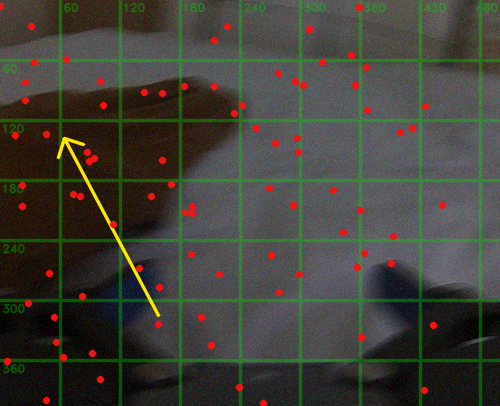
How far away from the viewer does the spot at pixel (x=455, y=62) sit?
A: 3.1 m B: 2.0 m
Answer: B: 2.0 m
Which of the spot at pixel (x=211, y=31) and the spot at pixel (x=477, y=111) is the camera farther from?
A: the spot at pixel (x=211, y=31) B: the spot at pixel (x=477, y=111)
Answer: A: the spot at pixel (x=211, y=31)
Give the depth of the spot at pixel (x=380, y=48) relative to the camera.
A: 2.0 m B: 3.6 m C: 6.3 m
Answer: A: 2.0 m
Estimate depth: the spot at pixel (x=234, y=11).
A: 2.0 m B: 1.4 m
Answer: A: 2.0 m
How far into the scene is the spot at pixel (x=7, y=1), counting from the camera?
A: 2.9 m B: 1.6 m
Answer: B: 1.6 m
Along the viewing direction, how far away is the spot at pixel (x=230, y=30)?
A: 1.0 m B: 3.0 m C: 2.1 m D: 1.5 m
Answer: C: 2.1 m
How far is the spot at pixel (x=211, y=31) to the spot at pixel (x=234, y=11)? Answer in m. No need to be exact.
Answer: 0.2 m
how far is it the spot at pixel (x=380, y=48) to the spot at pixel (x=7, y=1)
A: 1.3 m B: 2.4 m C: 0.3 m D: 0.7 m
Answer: B: 2.4 m
